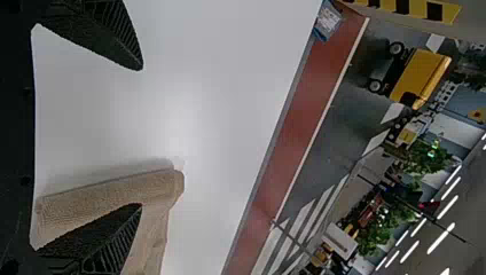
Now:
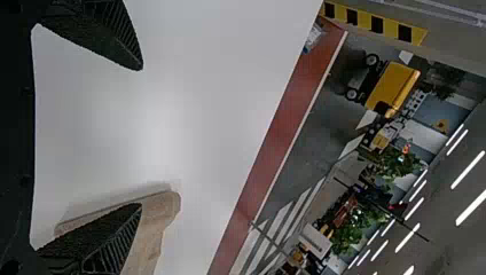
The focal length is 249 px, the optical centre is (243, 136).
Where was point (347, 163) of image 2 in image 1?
[372, 159]
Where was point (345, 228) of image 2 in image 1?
[371, 228]
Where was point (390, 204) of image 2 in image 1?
[420, 202]
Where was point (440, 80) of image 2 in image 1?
[474, 70]
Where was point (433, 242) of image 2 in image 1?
[471, 243]
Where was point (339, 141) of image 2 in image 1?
[363, 136]
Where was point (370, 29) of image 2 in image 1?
[395, 10]
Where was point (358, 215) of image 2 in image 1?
[385, 215]
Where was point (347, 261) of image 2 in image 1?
[375, 263]
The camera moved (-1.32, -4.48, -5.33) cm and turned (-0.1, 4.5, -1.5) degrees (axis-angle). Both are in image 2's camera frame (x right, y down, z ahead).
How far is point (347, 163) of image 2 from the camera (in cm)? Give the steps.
Match in image 1: (372, 159)
Lens distortion: small
With the camera's turn undone = (372, 159) rotated by (0.1, -4.5, 1.5) degrees = (347, 161)
Disparity in y = 161 - 163 = -2 px, too small to triangulate
Estimated depth ~ 715.7 cm
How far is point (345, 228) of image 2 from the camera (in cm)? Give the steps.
Match in image 1: (371, 228)
Lens distortion: small
With the camera's turn undone = (371, 228) rotated by (0.1, -4.5, 1.5) degrees = (345, 227)
Disparity in y = 227 - 228 = -1 px, too small to triangulate
Estimated depth ~ 870.1 cm
